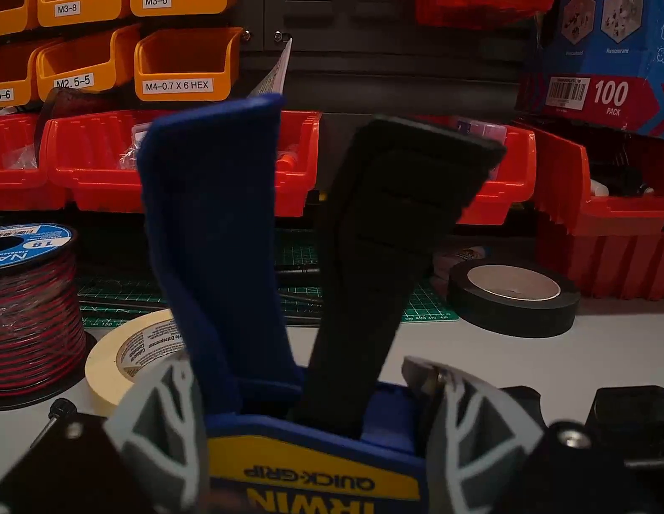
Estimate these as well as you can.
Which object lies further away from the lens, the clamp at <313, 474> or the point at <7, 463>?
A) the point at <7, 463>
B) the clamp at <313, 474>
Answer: A)
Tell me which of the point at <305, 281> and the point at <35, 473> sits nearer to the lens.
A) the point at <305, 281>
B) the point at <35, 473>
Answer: B)
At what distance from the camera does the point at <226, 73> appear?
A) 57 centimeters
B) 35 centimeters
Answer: B)
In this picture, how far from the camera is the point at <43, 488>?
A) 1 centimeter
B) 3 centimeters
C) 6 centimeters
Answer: C)
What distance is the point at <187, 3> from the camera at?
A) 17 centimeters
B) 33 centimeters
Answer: B)
